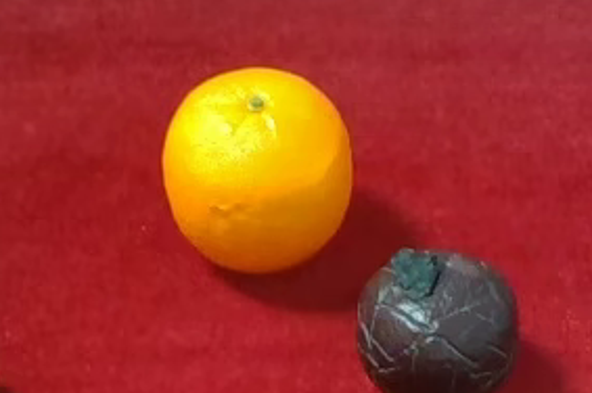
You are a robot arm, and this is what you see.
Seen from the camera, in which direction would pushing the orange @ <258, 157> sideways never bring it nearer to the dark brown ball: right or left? Left
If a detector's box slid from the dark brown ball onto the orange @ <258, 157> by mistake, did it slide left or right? Left
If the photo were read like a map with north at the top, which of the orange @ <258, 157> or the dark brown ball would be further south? The dark brown ball
